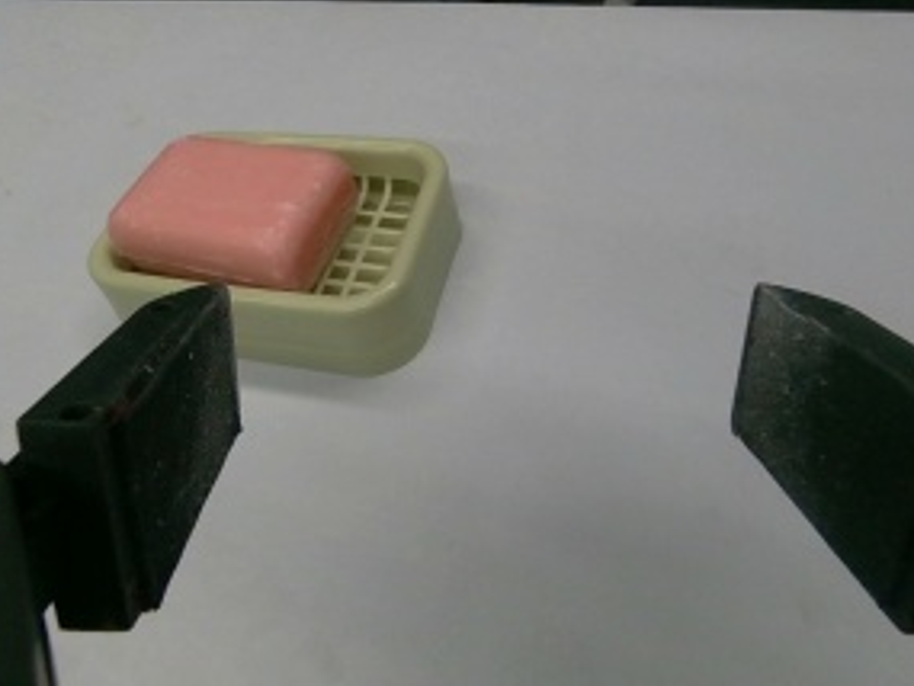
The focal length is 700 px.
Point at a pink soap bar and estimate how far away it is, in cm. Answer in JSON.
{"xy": [232, 213], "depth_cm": 23.0}
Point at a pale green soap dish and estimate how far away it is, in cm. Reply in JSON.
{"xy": [351, 328], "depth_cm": 21.8}
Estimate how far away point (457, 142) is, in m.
0.308
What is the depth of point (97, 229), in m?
0.310
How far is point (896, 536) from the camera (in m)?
0.072
